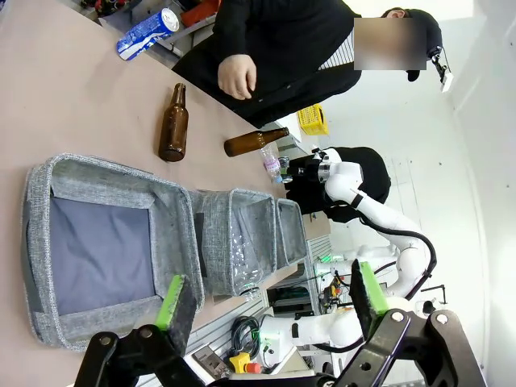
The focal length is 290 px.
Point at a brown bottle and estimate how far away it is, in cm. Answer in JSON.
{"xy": [172, 141], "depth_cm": 54.5}
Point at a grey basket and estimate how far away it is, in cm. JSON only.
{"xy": [81, 181], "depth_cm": 36.7}
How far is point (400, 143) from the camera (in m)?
3.200
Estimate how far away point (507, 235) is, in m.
2.139
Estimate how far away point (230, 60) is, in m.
0.661
